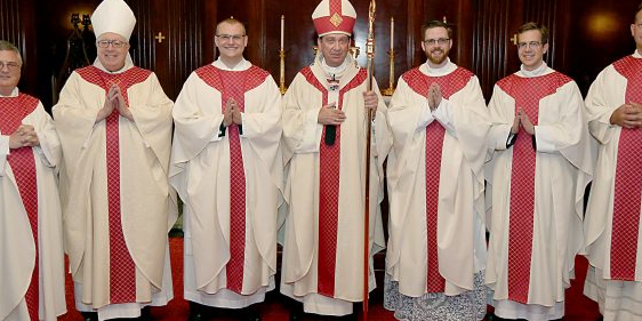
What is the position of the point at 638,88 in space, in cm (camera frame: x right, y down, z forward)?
(216, -49, 430)

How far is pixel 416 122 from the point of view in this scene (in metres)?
4.51

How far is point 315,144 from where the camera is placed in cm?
457

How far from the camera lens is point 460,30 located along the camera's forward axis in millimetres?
9207

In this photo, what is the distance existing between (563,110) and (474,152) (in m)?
0.68

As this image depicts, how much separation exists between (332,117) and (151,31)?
560cm

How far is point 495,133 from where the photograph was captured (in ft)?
14.6

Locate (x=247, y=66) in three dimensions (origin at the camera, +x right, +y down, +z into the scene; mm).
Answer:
(-536, -683, 4676)

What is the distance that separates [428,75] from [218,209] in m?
1.79

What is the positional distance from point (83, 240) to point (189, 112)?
1111 mm

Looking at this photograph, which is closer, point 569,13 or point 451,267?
point 451,267

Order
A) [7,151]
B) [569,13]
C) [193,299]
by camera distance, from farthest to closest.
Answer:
1. [569,13]
2. [193,299]
3. [7,151]

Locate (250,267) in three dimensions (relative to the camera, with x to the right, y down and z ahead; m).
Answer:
(-0.50, 0.76, 4.57)

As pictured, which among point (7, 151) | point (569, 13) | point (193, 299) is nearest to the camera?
point (7, 151)

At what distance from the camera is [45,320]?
4.22m

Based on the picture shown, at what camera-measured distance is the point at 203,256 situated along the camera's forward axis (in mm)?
4517

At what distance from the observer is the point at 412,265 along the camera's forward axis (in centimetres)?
454

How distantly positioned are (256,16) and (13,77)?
18.3 ft

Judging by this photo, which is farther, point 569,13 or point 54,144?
point 569,13

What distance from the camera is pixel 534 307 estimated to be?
14.8 feet

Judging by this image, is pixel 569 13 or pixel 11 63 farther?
pixel 569 13

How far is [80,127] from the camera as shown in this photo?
428 cm

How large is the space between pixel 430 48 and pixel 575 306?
239 cm
